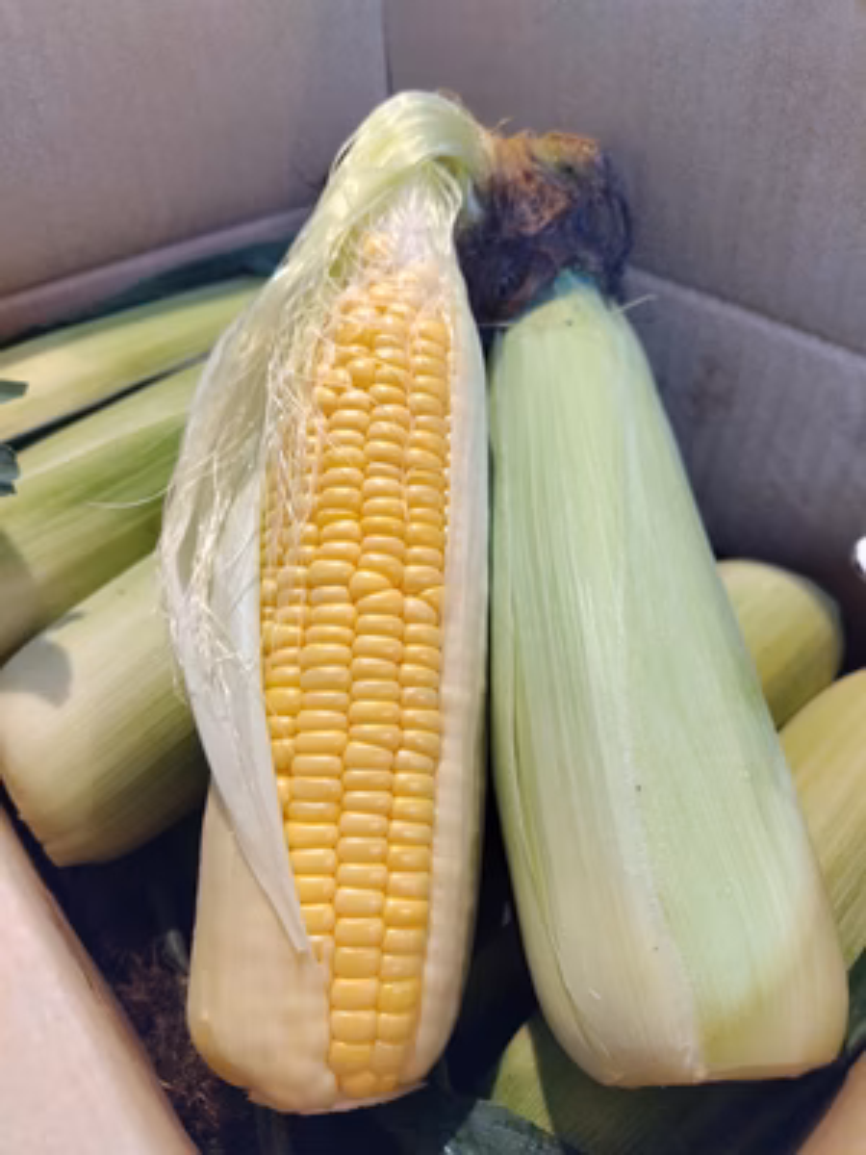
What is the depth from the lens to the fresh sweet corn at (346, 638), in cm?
19.8
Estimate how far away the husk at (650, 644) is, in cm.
20.6
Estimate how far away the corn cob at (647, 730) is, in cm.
20.6
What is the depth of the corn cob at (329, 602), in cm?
19.8
